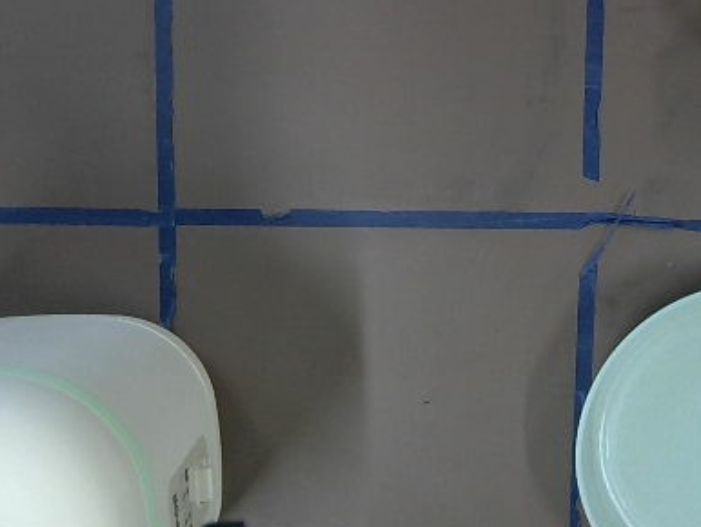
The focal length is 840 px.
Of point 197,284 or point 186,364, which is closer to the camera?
point 186,364

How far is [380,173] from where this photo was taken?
480 mm

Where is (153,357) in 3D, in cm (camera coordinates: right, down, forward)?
(-9.9, 4.7, 44.1)

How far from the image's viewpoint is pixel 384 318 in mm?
493

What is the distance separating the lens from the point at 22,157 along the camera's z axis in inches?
19.81

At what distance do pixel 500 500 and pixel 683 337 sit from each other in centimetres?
14.6

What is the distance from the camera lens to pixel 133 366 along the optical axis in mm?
416

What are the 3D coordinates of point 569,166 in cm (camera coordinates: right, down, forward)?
(12.5, -5.5, 46.7)

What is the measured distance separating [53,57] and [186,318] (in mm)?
167

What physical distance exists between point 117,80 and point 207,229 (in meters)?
0.098

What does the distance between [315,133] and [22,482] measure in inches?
9.34

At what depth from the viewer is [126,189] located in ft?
1.638

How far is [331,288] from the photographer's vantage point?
1.620ft

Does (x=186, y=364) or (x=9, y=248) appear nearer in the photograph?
(x=186, y=364)

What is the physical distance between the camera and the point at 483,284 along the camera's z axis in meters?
0.483

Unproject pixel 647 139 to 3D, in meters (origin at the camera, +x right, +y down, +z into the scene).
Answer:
(0.168, -0.071, 0.460)

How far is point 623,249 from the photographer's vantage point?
0.471m

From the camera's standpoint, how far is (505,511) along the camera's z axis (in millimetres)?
504

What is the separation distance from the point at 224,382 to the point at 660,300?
0.854ft

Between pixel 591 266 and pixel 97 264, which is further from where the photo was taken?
pixel 97 264

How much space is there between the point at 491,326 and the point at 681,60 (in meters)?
0.186
